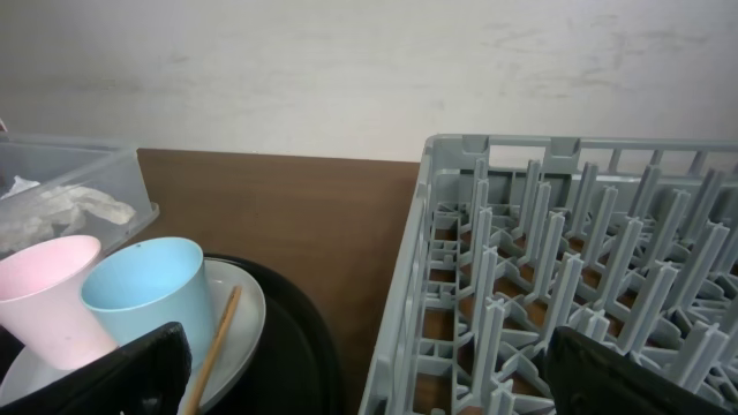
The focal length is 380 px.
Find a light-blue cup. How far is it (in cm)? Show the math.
Location: (144, 287)
Opposite edges: (91, 272), (212, 310)
Apparent span = √((212 − 91)² + (310 − 272)²) = 127 px
Actual span ≈ 8.5 cm
Distance = focal length × actual span / apparent span = 380 × 8.5 / 127 = 25.4 cm
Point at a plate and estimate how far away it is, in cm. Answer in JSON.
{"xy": [29, 375], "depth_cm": 27.2}
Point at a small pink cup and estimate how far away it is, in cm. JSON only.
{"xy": [47, 318], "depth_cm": 24.9}
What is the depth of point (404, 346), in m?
0.201
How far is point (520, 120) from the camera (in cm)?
55.2
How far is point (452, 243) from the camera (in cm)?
40.1
